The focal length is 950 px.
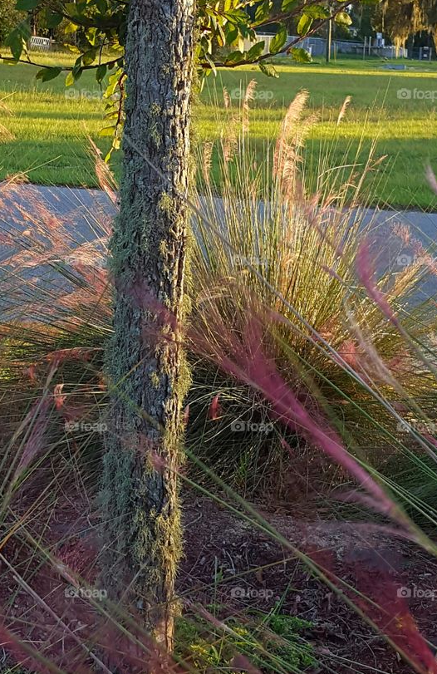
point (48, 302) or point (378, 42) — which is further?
point (378, 42)

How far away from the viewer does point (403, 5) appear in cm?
3924

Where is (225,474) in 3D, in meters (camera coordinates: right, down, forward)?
(0.02, 0.48, 3.30)

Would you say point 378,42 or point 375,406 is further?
point 378,42

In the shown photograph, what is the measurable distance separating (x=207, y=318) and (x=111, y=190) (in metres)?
0.70

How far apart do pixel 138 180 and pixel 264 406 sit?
4.86 feet

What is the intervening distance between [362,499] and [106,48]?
2.17 metres

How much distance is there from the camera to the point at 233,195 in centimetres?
409

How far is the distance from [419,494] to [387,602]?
0.56 m

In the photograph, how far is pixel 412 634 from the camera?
67 cm

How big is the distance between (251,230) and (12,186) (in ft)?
3.26

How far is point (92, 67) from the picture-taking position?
8.85 feet

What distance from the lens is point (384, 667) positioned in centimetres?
242

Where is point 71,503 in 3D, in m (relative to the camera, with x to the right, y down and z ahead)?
(-0.46, 0.52, 2.93)

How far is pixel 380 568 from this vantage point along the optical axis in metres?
2.88

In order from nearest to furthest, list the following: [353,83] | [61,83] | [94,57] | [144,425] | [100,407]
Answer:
[144,425] → [94,57] → [100,407] → [61,83] → [353,83]

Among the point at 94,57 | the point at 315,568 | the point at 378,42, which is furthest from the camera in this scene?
the point at 378,42

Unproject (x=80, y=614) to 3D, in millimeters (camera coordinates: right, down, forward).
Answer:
(-348, 699, 2363)

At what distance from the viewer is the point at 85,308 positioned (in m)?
3.60

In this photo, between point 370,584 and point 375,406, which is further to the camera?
point 375,406

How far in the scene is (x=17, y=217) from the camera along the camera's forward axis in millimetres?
4078

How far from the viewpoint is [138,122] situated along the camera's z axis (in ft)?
6.76

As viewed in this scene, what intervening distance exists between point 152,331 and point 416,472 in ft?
4.96
